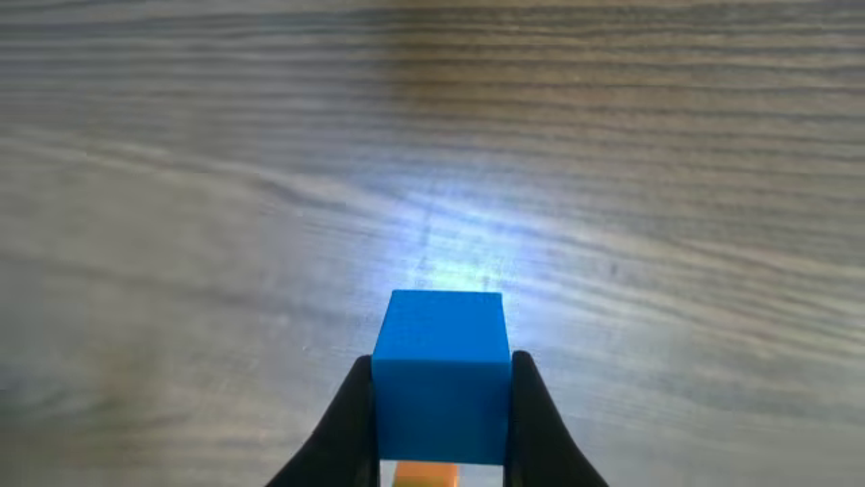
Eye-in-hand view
Depth of the small blue plastic cube at (442, 353) from the viewer? Measure in inches.
~3.3 inches

Any idea how wide the small blue plastic cube at (442, 353) is? Measure in inches.
~1.0 inches

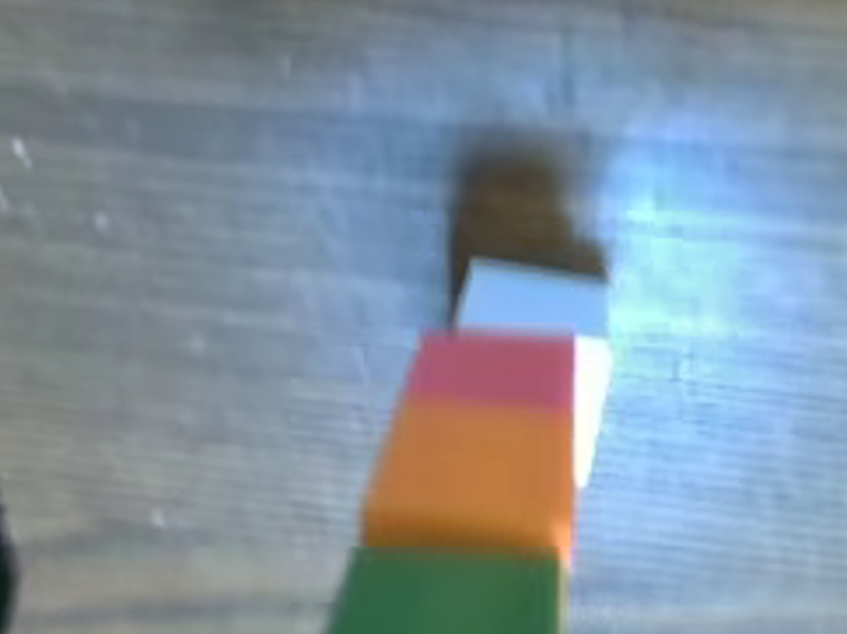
Depth of the orange cube at (470, 488) from the viewer? Measure in inches.
~5.7 inches

Any idea how wide the orange cube at (470, 488) is? Measure in inches.
~1.0 inches

